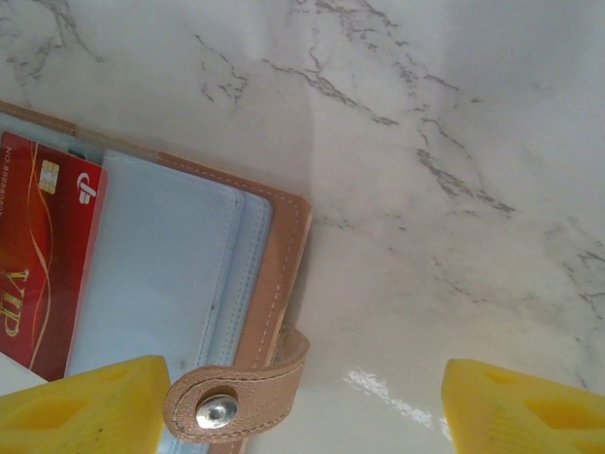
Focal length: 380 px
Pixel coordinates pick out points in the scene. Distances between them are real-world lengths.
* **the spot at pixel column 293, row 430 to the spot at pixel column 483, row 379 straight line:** 7 cm
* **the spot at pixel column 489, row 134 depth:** 10 cm
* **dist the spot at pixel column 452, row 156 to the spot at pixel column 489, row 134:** 1 cm
